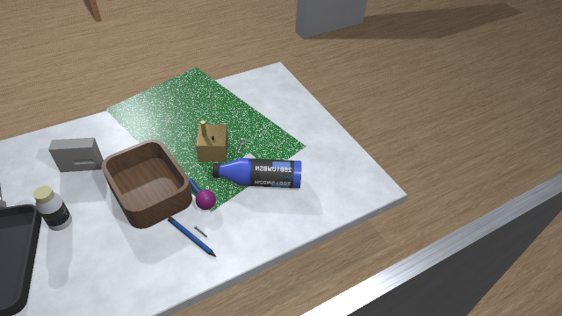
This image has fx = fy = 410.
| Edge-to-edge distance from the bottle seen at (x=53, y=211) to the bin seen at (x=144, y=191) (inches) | 3.3 |
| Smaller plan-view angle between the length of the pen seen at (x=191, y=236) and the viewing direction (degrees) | 53 |
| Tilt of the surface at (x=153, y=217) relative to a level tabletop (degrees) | 90 |
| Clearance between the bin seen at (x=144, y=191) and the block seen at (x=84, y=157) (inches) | 1.4 |
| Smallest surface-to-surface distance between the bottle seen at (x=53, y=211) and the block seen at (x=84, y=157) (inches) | 4.2 |
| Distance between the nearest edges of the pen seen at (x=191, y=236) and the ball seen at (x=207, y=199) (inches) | 1.8 |
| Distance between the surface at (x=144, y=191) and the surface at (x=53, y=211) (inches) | 6.5 |
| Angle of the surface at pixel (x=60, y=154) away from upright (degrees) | 1 |
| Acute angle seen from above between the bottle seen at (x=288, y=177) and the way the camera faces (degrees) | 89 |
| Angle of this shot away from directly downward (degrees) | 43 |
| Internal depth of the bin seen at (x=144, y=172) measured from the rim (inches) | 1.9 |
